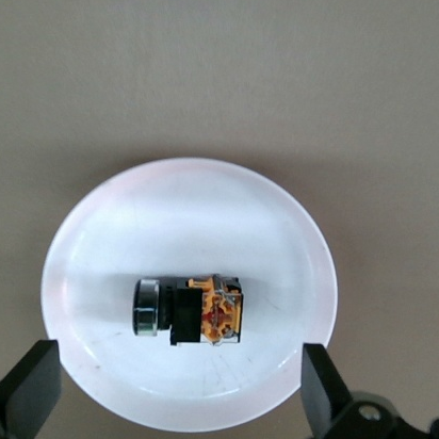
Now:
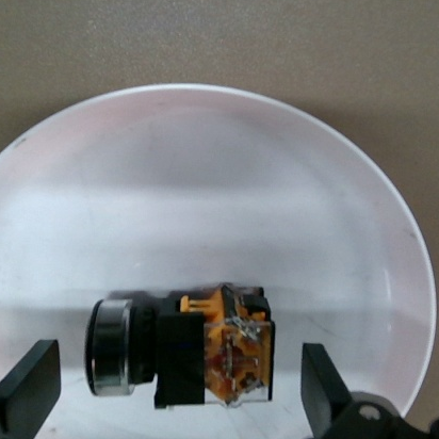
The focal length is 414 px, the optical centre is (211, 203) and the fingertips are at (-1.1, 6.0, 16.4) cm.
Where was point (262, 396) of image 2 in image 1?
[234, 340]
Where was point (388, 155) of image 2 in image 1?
[314, 202]
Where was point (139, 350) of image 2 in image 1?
[164, 307]
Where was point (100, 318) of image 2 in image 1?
[141, 289]
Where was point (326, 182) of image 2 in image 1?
[277, 216]
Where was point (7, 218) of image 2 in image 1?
[86, 228]
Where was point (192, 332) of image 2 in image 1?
[195, 298]
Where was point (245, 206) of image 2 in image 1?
[229, 227]
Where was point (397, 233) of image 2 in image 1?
[316, 248]
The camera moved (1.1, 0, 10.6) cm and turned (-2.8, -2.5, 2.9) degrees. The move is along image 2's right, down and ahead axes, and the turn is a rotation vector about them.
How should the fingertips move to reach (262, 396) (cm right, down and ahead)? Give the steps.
In image 1: (234, 340)
Lens distortion: small
Corrected for the turn = (234, 340) rotated by (2.8, 2.5, -2.9) degrees = (258, 317)
Shift in y = 317 - 396 = -79 px
Pixels from centre = 317 - 203 = 114 px
Depth = (focal length * move down - pixels from centre * move ahead) / shift = (414 * 0 - 114 * 10.6) / (-79) = (0 - 1208.4) / (-79) = -1208.4 / (-79) = 15.3 cm
Right of the camera = (x - centre x) * depth / focal length = (262 - 211) * 15.3 / 414 = 1.9 cm
Down from the camera = (y - centre y) * depth / focal length = (396 - 203) * 15.3 / 414 = 7.1 cm
Offset = (right, down, depth) - fingertips = (1.9, 7.1, 15.3) - (-1.1, 6.0, 16.4) = (3.0, 1.1, -1.1) cm
Between the fingers? maybe
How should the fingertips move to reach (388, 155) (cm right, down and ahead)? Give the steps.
In image 1: (314, 202)
Lens distortion: small
Corrected for the turn = (314, 202) rotated by (2.8, 2.5, -2.9) degrees = (333, 176)
Shift in x = 333 - 388 = -55 px
Pixels from centre = 333 - 211 = 122 px
Depth = (focal length * move right - pixels from centre * move ahead) / shift = (414 * 1.1 - 122 * 10.6) / (-55) = (455.4 - 1293.2) / (-55) = -837.8 / (-55) = 15.2 cm
Right of the camera = (x - centre x) * depth / focal length = (388 - 211) * 15.2 / 414 = 6.5 cm
Down from the camera = (y - centre y) * depth / focal length = (155 - 203) * 15.2 / 414 = -1.8 cm
Offset = (right, down, depth) - fingertips = (6.5, -1.8, 15.2) - (-1.1, 6.0, 16.4) = (7.6, -7.8, -1.2) cm
Between the fingers? no
